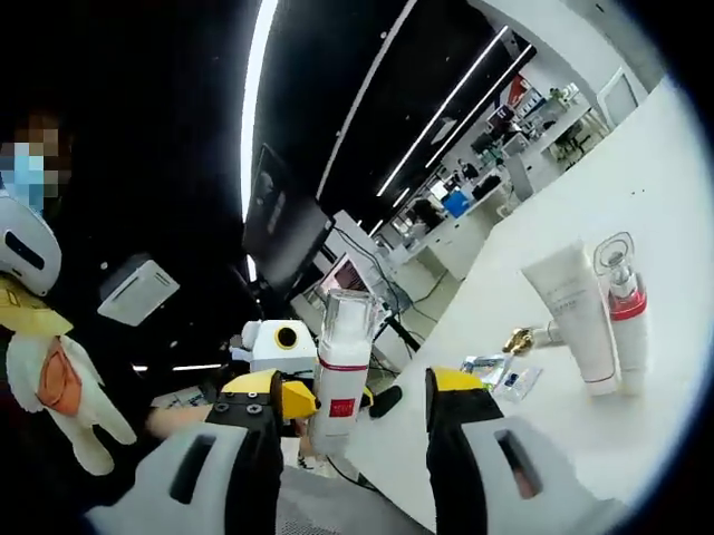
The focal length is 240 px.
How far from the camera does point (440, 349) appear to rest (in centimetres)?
56.0

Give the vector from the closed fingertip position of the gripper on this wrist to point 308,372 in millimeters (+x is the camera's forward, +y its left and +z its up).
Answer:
(116, 62, -62)

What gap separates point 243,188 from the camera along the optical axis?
2.31 meters

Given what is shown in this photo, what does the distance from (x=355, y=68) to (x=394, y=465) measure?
3229 mm

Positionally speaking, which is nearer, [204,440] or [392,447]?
[204,440]

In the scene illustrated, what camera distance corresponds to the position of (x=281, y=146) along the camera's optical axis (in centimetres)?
261.5

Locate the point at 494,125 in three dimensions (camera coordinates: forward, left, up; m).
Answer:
(3.714, -3.045, 3.084)

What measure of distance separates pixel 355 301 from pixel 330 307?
0.01 meters

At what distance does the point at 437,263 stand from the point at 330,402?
13.383 ft

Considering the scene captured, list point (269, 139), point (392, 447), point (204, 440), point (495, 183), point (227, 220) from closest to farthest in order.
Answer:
point (204, 440), point (392, 447), point (495, 183), point (269, 139), point (227, 220)

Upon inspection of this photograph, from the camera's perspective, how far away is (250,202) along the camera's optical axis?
2.809 ft

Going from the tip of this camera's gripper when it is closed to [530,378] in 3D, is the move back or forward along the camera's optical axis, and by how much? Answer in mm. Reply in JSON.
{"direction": "forward", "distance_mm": 111}

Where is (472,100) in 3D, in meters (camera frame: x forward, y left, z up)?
(4.249, -2.987, 4.210)

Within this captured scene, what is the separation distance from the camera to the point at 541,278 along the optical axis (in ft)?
0.46

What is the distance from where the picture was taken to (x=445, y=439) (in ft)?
0.19

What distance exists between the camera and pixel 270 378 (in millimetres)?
92

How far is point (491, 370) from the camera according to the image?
32.7 cm

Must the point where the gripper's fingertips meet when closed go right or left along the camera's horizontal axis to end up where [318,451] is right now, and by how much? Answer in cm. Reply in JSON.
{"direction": "left", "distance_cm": 3.6}

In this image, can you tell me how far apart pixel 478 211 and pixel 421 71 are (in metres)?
2.49

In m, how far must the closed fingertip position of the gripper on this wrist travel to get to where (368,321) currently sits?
0.03

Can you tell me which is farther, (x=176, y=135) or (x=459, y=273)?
(x=459, y=273)

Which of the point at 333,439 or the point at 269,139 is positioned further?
the point at 269,139

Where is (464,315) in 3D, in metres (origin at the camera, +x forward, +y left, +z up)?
(0.604, -0.313, -0.135)

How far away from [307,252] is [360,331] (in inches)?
25.74

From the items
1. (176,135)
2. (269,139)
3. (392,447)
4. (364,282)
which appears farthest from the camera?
(269,139)

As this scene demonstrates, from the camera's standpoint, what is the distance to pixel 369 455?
0.36 metres

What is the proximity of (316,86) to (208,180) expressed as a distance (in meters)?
1.59
